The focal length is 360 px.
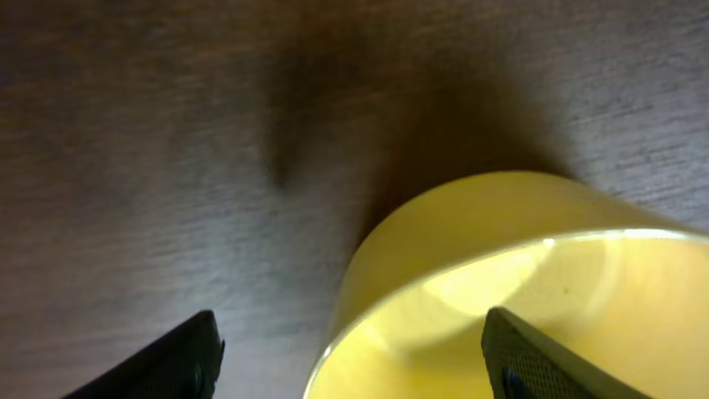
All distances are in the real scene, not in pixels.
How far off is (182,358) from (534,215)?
0.266ft

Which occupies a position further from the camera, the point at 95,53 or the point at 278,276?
the point at 278,276

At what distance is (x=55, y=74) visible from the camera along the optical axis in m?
0.092

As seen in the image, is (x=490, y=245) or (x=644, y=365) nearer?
(x=490, y=245)

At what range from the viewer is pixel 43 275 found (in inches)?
5.06

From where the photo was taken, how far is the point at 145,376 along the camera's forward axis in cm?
6.3

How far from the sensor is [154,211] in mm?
114

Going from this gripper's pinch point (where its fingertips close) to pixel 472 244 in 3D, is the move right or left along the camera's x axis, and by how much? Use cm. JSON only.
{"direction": "right", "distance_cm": 2.5}

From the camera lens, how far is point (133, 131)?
0.100 meters

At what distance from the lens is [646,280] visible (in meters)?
0.114

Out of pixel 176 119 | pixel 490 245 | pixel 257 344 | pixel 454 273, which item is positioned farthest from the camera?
pixel 257 344

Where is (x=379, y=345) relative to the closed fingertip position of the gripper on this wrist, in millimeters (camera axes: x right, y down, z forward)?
(10, 23, 46)

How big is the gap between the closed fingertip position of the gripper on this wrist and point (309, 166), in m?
0.047

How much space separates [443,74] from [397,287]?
0.056 meters

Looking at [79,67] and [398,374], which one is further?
[398,374]

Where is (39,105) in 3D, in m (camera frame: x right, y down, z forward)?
(-0.086, -0.026, 0.096)

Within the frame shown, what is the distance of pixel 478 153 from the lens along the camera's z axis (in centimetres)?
10.5

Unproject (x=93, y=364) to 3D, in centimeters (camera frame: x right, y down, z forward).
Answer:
(-11.5, 7.1, 15.5)

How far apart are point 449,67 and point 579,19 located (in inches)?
1.29

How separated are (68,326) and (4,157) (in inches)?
2.96

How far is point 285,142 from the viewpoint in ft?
0.336

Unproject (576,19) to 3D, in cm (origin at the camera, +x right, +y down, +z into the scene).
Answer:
(5.4, -4.4, 8.7)

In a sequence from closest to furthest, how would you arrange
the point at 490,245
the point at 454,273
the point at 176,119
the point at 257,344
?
the point at 490,245 → the point at 176,119 → the point at 454,273 → the point at 257,344

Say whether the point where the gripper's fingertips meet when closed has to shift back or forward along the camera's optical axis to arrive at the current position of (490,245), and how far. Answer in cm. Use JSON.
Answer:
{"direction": "back", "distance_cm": 2.3}

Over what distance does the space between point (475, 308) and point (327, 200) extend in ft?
0.239

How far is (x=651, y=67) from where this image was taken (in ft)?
0.304
